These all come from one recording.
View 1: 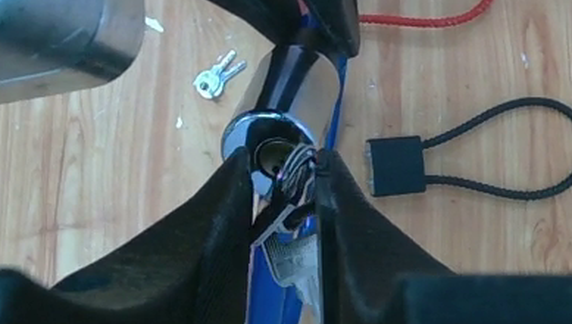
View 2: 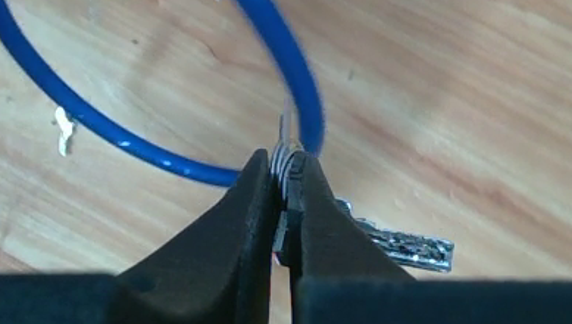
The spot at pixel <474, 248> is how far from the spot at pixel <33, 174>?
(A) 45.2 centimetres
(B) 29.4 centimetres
(B)
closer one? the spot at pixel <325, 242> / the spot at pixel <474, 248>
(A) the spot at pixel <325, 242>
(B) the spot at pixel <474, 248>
(A)
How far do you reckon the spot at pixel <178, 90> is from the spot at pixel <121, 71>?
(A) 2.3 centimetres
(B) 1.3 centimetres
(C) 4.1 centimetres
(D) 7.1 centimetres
(C)
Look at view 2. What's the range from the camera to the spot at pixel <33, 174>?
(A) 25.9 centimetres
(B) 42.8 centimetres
(B)
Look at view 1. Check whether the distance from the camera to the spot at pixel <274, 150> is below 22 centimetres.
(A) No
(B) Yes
(B)
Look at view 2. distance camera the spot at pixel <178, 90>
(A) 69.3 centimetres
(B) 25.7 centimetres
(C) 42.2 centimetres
(C)
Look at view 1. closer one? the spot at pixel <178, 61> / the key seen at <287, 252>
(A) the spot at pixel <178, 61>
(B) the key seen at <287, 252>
(B)
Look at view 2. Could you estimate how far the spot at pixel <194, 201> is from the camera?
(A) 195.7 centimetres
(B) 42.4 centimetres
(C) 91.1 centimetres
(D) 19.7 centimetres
(B)
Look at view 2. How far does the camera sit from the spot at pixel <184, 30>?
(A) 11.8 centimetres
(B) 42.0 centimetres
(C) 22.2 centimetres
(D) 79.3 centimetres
(B)
